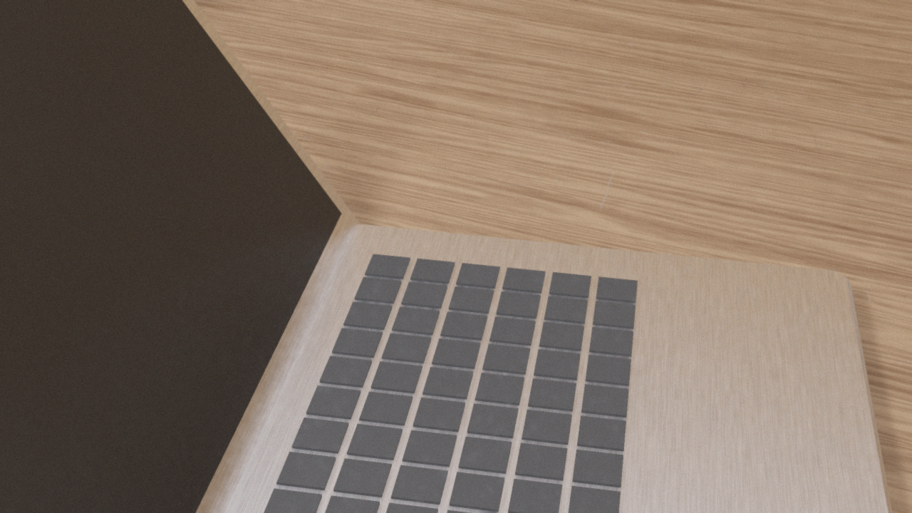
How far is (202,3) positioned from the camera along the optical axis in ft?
2.792

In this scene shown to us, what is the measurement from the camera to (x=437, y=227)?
0.606 metres

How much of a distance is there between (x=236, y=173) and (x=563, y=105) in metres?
0.261

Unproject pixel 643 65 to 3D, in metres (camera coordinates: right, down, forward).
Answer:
(0.109, -0.111, 0.777)

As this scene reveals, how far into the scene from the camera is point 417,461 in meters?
0.444

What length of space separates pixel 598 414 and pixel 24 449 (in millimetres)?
200

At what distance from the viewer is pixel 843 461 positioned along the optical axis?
1.476 ft

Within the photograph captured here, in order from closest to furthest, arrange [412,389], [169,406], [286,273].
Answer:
1. [169,406]
2. [412,389]
3. [286,273]

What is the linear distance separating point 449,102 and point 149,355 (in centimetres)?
33.9

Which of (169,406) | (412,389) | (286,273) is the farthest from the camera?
(286,273)

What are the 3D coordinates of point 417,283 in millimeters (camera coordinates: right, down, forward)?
(-16, 11, 540)

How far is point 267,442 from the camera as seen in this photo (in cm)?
45.2

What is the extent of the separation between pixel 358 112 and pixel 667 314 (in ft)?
0.827

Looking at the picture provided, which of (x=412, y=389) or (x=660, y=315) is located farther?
(x=660, y=315)

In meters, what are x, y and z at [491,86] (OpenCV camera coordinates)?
(0.020, -0.095, 0.746)

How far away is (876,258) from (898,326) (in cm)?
5.5

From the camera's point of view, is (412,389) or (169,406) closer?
(169,406)

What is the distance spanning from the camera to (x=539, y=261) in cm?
55.9

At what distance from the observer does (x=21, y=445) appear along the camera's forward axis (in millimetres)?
359

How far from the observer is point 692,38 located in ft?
2.680

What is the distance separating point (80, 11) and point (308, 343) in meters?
0.146

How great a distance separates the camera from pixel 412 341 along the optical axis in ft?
1.654

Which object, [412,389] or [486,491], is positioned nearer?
[486,491]
